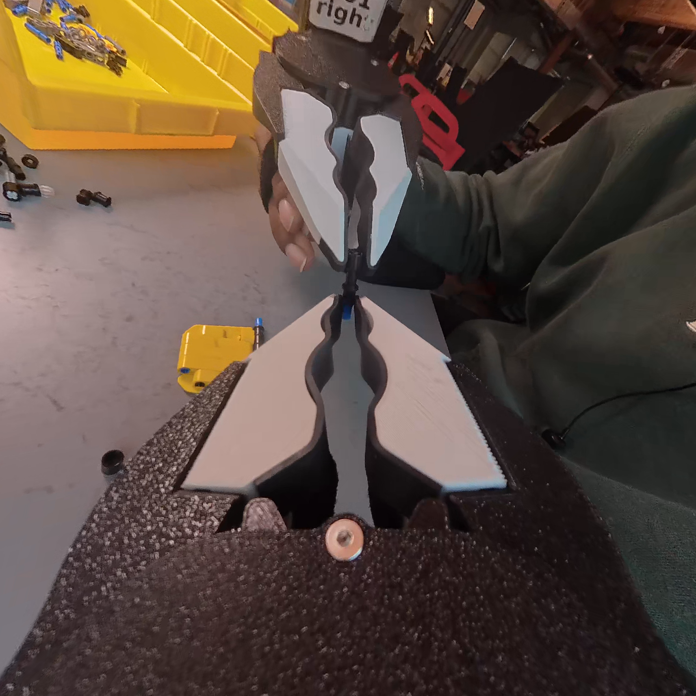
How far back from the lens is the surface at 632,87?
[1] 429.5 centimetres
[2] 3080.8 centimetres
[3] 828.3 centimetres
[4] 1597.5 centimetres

1

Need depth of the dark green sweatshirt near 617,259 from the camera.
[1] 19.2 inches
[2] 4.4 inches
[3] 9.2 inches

3

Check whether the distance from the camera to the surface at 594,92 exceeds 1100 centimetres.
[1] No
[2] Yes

1

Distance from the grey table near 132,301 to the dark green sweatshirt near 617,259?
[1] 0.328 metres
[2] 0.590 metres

1

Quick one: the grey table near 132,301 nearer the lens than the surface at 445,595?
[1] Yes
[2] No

2

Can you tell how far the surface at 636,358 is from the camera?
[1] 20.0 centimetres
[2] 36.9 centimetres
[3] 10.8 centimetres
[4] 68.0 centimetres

1

